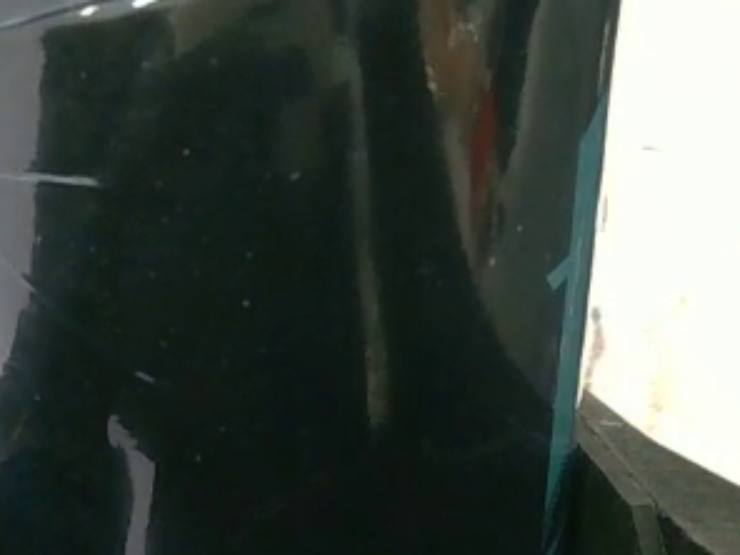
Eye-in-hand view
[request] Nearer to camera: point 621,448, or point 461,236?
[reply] Point 461,236.
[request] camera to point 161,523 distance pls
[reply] 8.9 cm.
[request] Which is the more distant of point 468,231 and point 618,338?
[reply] Point 618,338.
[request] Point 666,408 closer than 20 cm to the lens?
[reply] No.
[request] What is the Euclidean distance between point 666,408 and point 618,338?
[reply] 2.8 cm.
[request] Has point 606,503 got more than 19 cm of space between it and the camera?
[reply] No.
